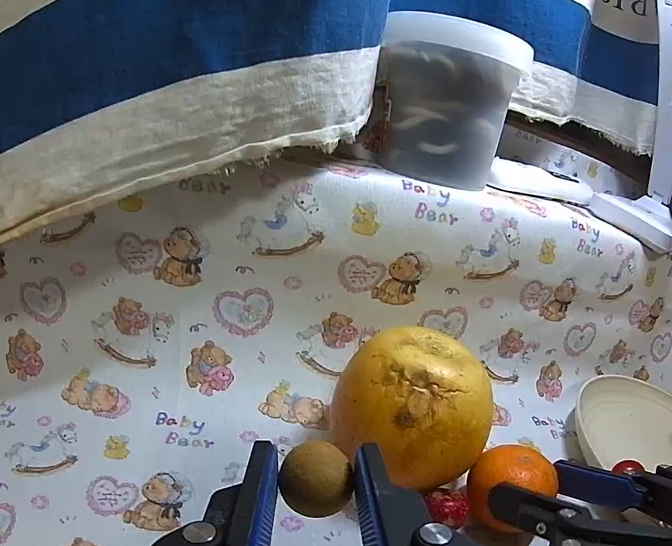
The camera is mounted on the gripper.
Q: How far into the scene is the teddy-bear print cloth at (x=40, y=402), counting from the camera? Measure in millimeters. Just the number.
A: 210
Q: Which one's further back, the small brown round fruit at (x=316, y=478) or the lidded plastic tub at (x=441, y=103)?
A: lidded plastic tub
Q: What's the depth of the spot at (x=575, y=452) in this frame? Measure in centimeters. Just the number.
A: 24.6
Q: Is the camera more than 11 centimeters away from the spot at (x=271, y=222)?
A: yes
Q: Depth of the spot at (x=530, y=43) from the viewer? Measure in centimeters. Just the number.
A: 26.4
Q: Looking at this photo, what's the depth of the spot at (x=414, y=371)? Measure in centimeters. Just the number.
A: 18.4
